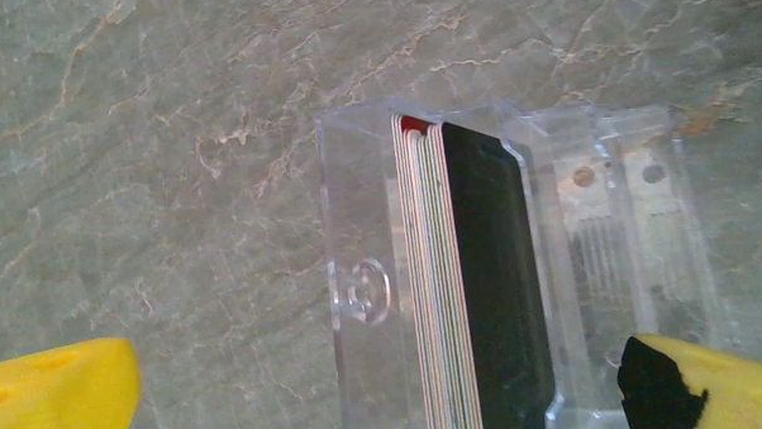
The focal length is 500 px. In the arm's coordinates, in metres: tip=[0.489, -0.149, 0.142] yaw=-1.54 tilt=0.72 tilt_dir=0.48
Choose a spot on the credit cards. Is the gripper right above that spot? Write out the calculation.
Credit cards: pixel (494, 304)
Going straight down, the gripper lands at: (415, 343)
Offset right in the image ≈ 0.017 m
Offset up in the image ≈ 0.008 m
Image right, in the arm's axes = (cos(yaw), sin(yaw)) = (cos(-1.54), sin(-1.54)) = (0.031, -1.000)
Image up, in the arm's axes = (-sin(yaw), cos(yaw)) = (1.000, 0.031)
Move = offset right × image right + offset up × image up = 0.017 × (0.031, -1.000) + 0.008 × (1.000, 0.031) = (0.009, -0.017) m
New position = tip + move = (0.489, -0.149) + (0.009, -0.017) = (0.498, -0.166) m
Length of the move = √(0.009² + (-0.017)²) = 0.019 m
Lined up (within 0.02 m)? 0.019 < 0.02, so yes
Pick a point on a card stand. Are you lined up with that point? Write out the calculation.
Card stand: pixel (361, 291)
Going straight down, the gripper lands at: (415, 343)
Offset right in the image ≈ -0.057 m
Offset up in the image ≈ 0.009 m
Image right, in the arm's axes = (cos(yaw), sin(yaw)) = (cos(-1.54), sin(-1.54)) = (0.031, -1.000)
Image up, in the arm's axes = (-sin(yaw), cos(yaw)) = (1.000, 0.031)
Move = offset right × image right + offset up × image up = -0.057 × (0.031, -1.000) + 0.009 × (1.000, 0.031) = (0.007, 0.057) m
New position = tip + move = (0.489, -0.149) + (0.007, 0.057) = (0.496, -0.092) m
Length of the move = √(0.007² + 0.057²) = 0.057 m
Lined up (within 0.02 m)? 0.057 ≥ 0.02, so no
